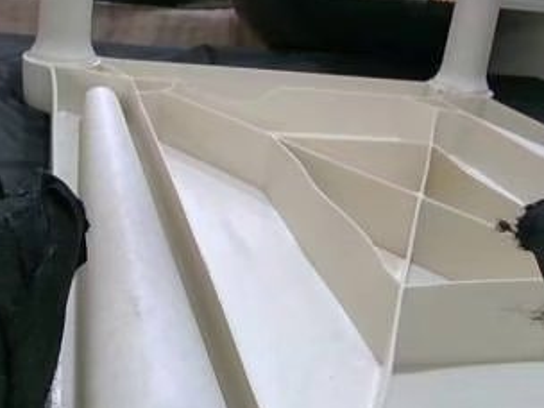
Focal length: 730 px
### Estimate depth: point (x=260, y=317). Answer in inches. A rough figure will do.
11

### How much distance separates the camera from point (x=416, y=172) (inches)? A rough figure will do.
17

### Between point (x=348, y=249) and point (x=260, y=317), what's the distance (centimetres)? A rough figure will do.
5

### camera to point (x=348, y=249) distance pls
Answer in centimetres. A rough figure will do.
31

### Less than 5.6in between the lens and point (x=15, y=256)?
yes

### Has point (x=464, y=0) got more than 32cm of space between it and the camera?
yes

